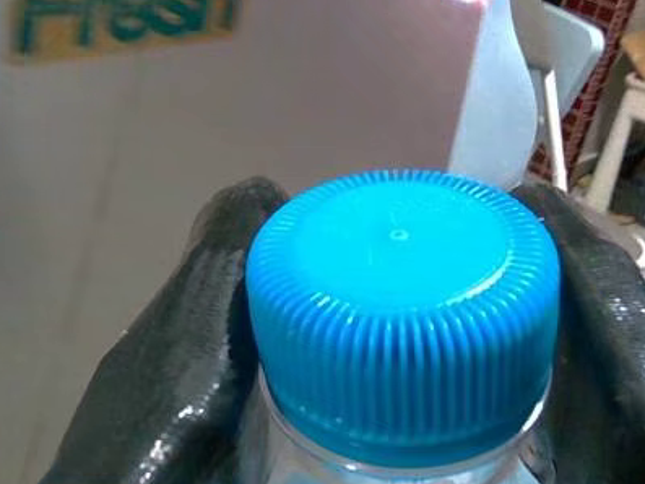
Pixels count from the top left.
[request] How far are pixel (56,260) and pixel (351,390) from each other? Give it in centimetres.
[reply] It's about 30.4 cm.
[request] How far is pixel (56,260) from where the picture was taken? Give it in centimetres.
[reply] Its depth is about 33.4 cm.
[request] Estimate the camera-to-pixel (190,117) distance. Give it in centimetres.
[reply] Looks like 34.3 cm.
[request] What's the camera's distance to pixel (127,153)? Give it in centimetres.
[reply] I'd say 32.8 cm.
